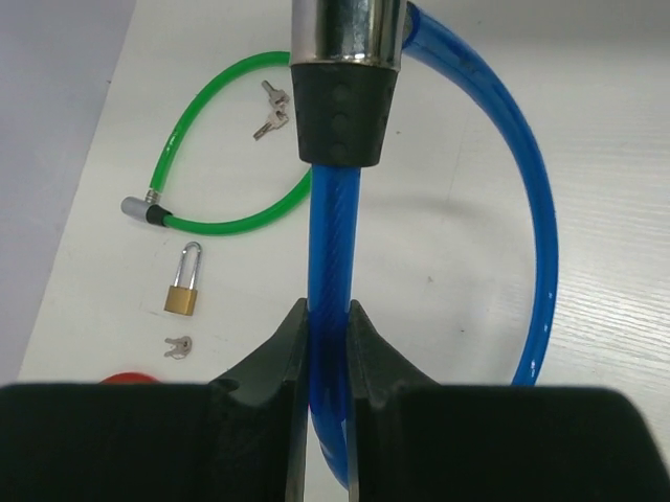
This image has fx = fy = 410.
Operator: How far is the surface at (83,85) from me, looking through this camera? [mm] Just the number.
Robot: 495
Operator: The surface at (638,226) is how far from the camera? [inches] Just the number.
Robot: 10.5
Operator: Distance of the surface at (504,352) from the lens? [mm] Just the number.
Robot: 286
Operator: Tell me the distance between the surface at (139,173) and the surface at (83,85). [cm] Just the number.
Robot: 14.4
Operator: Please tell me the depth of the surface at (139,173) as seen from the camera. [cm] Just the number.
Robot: 47.0
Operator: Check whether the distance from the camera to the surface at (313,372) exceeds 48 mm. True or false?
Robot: true
